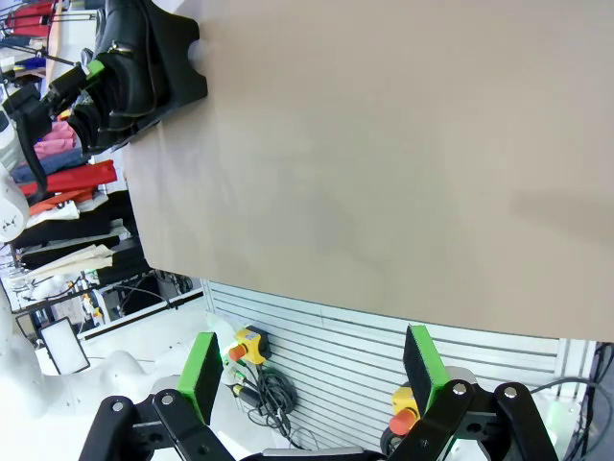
Give me the range from the camera to pixel x=343, y=64. Measure in metres.
Answer: 0.380 metres from the camera.
How far off is pixel x=578, y=187 from whoever took this picture? Measure in metres.
Answer: Close to 0.247 metres.
What is the distance between the camera and pixel x=221, y=208? Measure in metres.
Answer: That's 0.635 metres.
Length of the straight line joining pixel x=385, y=200 and pixel x=343, y=64? Measure in metres.
Answer: It comes to 0.170 metres.
Please compare pixel x=410, y=185 and pixel x=70, y=345 and say which is nearer to the camera.
Answer: Pixel x=410, y=185 is closer.
How far into the scene is pixel x=385, y=200, counting from the camera? Measure in metres.
Answer: It's 0.396 metres away.
the depth at pixel x=70, y=45? Measure in metres.
Answer: About 2.325 metres.
